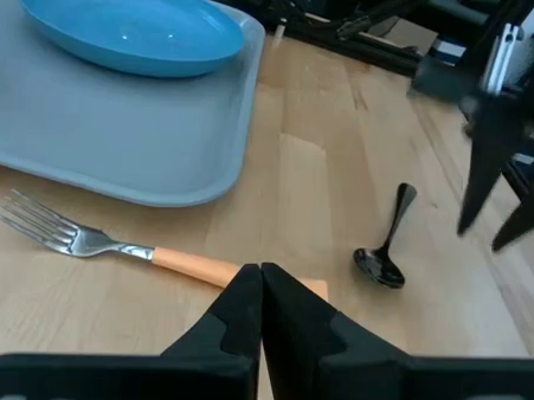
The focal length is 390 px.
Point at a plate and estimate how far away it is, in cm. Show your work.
Position in the image: (147, 37)
Endpoints: (47, 38), (243, 38)
Span in pixels = 243 - 47 = 196 px
Physical span ≈ 20.8 cm
Depth = focal length · physical span / span in pixels = 390 · 20.8 / 196 = 41.4 cm
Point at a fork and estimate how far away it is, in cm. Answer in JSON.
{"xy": [68, 237], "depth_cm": 22.9}
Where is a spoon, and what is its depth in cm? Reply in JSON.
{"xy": [373, 260], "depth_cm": 27.6}
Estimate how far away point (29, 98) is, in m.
0.315
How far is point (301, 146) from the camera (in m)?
0.373
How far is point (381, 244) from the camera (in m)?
0.302
